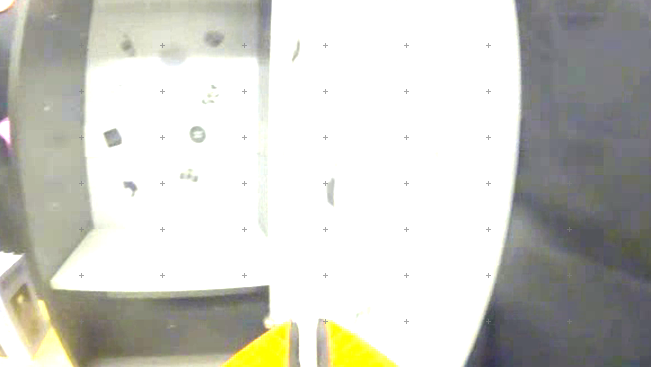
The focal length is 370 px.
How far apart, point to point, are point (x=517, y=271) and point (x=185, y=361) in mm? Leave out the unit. 926
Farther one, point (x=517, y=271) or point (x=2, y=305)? point (x=517, y=271)
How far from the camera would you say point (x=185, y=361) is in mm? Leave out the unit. 507
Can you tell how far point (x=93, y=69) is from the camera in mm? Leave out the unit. 593
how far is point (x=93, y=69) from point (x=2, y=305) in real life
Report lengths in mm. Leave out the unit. 570
